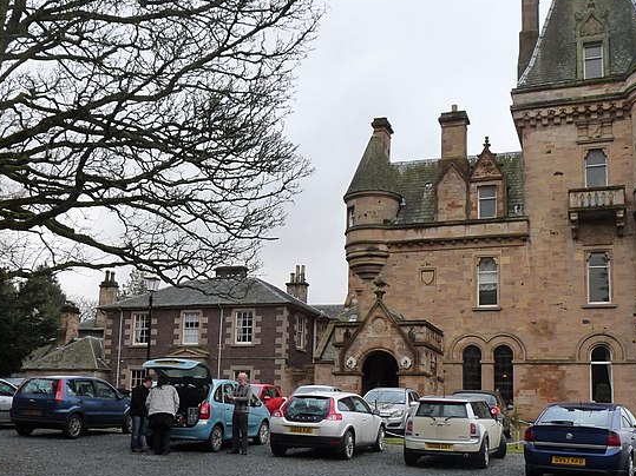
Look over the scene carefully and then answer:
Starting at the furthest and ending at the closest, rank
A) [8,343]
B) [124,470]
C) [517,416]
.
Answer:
1. [8,343]
2. [517,416]
3. [124,470]

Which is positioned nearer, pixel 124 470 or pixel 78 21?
pixel 124 470

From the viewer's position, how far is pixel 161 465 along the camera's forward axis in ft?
49.0

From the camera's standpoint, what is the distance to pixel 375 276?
37135mm

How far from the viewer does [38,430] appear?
23.6 m

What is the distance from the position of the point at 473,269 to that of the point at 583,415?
21.2 metres

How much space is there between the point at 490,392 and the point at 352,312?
9.16 m

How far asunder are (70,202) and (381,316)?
19849 millimetres

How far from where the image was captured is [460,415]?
16982mm

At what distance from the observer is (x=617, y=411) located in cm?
1479

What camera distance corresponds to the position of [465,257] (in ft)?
118

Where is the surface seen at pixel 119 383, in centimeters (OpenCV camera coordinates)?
(-1113, 818, 4362)

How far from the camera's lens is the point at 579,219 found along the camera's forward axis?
1333 inches

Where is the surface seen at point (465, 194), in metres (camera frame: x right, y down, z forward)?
(6.85, -1.99, 36.87)

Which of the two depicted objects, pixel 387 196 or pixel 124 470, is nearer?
pixel 124 470

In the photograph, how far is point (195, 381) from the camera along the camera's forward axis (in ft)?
61.8

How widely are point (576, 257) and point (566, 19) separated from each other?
11628 mm

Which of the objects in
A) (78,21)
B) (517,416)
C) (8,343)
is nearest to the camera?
(78,21)

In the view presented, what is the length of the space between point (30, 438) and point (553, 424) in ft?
43.5

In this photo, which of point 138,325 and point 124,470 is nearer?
point 124,470

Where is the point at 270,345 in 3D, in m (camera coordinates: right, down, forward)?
(-2.53, 5.79, 41.99)

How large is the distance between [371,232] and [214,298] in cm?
1092

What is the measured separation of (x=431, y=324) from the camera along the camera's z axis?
33.6m
